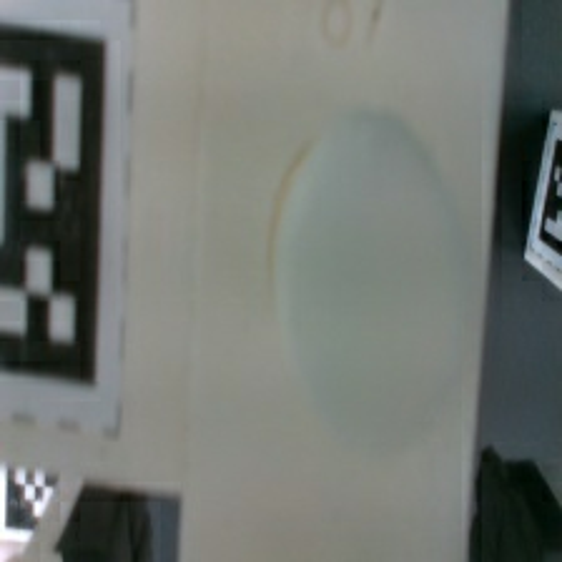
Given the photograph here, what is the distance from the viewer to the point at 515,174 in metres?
0.143

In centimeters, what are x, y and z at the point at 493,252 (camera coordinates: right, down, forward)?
(7.7, -0.5, 14.7)

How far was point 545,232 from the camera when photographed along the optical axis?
0.136 m

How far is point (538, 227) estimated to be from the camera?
14.0 centimetres

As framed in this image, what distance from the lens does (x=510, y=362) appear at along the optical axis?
6.10 inches

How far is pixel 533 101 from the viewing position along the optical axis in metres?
0.138

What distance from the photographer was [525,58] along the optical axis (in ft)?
0.446

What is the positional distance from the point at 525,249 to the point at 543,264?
0.035ft

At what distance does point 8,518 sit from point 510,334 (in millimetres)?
206

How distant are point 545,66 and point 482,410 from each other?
0.075m

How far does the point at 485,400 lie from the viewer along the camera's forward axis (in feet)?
0.516

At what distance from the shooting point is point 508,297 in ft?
0.493

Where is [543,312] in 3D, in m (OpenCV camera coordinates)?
(0.098, 0.008, 0.152)
